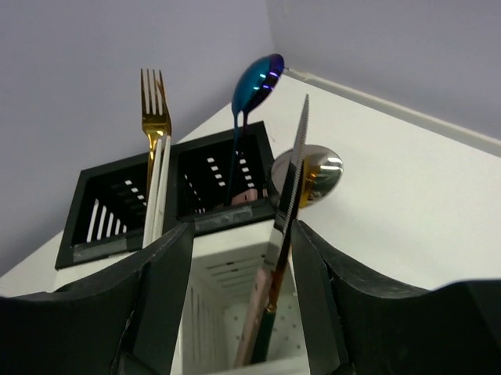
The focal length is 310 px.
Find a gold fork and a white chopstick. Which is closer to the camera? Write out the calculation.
Gold fork: at (157, 125), depth ≈ 27.8 cm
White chopstick: at (155, 176), depth ≈ 19.4 cm
Comparison: 19.4 < 27.8
Answer: white chopstick
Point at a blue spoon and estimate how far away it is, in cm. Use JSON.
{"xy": [260, 77], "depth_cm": 25.5}
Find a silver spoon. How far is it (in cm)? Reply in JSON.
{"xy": [322, 162], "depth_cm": 18.4}
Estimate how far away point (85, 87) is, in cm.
39.8
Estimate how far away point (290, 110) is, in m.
0.507
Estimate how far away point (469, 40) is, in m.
0.350
